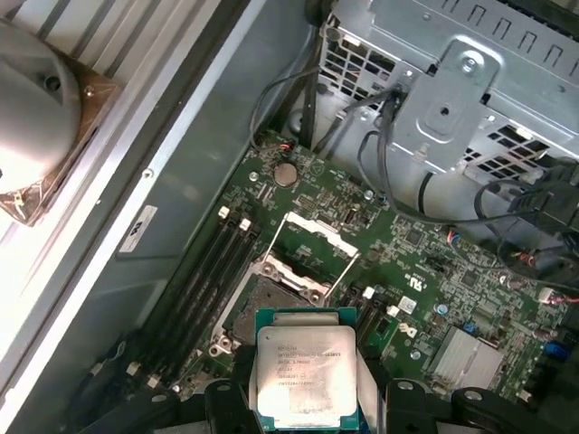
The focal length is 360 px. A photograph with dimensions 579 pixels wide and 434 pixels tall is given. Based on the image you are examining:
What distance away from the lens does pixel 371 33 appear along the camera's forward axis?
239 mm

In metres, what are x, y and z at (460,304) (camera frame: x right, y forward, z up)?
(0.147, 0.303, -0.071)

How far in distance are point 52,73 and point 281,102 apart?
205 millimetres

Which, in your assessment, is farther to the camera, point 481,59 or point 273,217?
point 273,217

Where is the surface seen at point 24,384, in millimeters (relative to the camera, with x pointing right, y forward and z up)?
(-117, 159, -73)

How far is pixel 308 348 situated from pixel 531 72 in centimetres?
22.9

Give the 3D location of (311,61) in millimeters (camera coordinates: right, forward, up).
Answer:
(21, 316, 141)

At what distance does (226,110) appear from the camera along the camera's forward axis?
0.228 meters

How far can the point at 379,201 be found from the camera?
0.298 metres

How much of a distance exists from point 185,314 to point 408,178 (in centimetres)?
23.0

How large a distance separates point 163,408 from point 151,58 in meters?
0.341

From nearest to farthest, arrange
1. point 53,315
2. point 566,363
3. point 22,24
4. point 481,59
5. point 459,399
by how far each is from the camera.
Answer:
point 459,399
point 53,315
point 481,59
point 566,363
point 22,24

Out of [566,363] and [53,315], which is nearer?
[53,315]

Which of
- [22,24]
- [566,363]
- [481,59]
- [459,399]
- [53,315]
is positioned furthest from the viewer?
[22,24]

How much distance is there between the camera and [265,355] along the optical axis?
15.6cm

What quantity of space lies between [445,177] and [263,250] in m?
0.176

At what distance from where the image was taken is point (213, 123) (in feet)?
0.719

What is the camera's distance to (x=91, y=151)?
1.128 feet

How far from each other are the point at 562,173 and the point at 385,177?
0.117 m

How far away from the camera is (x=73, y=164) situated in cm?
34.3

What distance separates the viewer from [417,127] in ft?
0.761

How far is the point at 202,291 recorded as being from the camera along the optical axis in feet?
1.007
